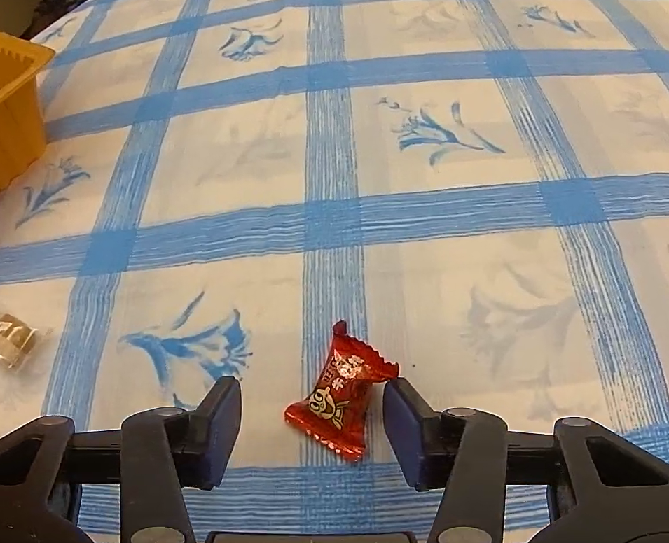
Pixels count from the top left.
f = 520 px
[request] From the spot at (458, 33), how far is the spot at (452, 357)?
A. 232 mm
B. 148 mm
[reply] A
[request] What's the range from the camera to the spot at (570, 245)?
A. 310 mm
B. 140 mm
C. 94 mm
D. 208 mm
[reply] D
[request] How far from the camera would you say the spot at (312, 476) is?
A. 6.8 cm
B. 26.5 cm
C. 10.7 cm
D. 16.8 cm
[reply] D
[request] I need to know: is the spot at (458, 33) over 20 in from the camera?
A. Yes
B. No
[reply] B
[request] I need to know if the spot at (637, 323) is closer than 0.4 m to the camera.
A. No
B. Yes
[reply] B
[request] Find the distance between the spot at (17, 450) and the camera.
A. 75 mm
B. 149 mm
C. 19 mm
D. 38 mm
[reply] A
